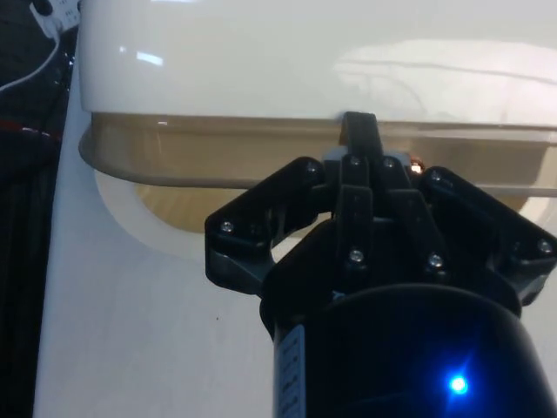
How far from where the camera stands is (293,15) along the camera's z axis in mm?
248

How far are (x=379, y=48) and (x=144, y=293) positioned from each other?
39.5cm

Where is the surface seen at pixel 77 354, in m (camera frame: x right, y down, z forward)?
(-0.219, 0.148, 0.577)

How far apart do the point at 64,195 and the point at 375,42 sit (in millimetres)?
387

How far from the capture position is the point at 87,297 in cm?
55.9

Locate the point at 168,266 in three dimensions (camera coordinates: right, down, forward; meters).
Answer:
(-0.116, 0.050, 0.551)

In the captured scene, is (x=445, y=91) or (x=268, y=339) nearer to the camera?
(x=445, y=91)

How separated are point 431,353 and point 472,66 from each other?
188 millimetres

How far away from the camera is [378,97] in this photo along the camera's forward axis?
0.842ft

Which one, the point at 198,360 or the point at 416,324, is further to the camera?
the point at 198,360

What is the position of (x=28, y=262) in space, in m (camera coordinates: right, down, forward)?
(-0.622, 0.109, 1.318)

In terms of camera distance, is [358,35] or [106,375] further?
[106,375]

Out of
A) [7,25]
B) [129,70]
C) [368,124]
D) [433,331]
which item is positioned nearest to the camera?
[433,331]

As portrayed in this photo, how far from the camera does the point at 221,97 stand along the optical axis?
25.7 cm

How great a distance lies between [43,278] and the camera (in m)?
1.327

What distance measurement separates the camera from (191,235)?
391 millimetres

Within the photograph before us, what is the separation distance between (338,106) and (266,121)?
36 mm

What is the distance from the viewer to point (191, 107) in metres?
0.258

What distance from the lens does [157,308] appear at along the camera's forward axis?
1.850 ft

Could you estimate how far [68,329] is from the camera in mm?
568

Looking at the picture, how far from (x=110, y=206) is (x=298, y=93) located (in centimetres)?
18.7

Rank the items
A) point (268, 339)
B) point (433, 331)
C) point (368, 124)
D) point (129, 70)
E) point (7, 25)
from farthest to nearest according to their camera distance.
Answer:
point (7, 25) → point (268, 339) → point (129, 70) → point (368, 124) → point (433, 331)

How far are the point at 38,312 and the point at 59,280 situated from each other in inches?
35.58
